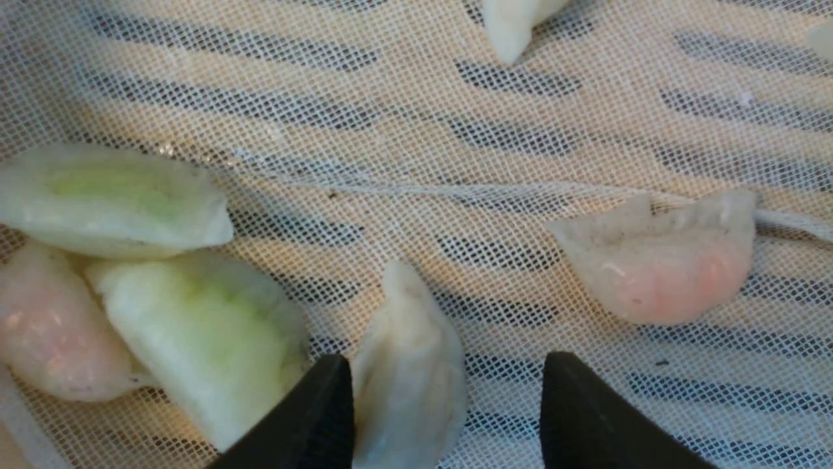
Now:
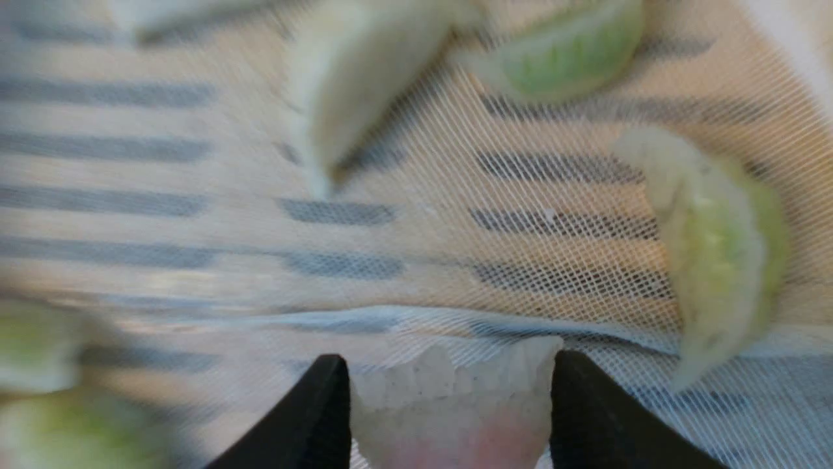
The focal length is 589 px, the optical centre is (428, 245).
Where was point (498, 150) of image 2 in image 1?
[697, 30]
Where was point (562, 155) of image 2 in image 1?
[758, 41]
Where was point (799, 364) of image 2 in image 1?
out of view
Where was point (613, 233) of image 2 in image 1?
[801, 123]
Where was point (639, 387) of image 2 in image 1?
[808, 282]
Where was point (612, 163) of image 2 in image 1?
[804, 54]
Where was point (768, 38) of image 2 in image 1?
out of view
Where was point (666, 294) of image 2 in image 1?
out of view
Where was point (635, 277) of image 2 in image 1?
[816, 169]
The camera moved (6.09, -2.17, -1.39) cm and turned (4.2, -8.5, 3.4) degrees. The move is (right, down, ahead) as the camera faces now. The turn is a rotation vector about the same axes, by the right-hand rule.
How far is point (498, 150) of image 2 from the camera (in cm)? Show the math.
Same point in image 1: (697, 30)
Lens distortion: small
With the camera's turn undone = (697, 30) rotated by (-4.2, 8.5, -3.4) degrees = (789, 44)
Shift in x = 789 - 498 = 291 px
Pixels from centre = 789 - 428 = 361 px
Depth = (focal length × move right - pixels from centre × move ahead) / shift = (589 × 6.09 - 361 × (-1.39)) / 291 = (3587.01 - (-501.79)) / 291 = 4088.8 / 291 = 14.1 cm
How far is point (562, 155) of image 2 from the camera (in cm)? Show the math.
Same point in image 1: (758, 41)
Lens distortion: small
With the camera's turn undone = (758, 41) rotated by (-4.2, 8.5, -3.4) degrees = (861, 48)
Shift in x = 861 - 562 = 299 px
Pixels from centre = 861 - 428 = 433 px
Depth = (focal length × move right - pixels from centre × move ahead) / shift = (589 × 6.09 - 433 × (-1.39)) / 299 = (3587.01 - (-601.87)) / 299 = 4188.88 / 299 = 14.0 cm
